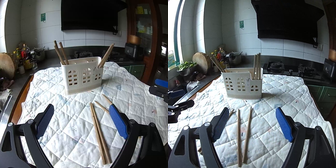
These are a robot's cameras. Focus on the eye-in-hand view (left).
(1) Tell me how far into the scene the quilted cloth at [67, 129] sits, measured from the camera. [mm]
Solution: Roughly 221 mm.
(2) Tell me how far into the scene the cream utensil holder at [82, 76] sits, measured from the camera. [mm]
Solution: Roughly 337 mm.
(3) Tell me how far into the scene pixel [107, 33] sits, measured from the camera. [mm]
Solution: Roughly 1089 mm.
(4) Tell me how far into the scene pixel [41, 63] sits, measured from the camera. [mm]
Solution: Roughly 830 mm.
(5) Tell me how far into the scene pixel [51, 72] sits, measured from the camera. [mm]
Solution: Roughly 564 mm.
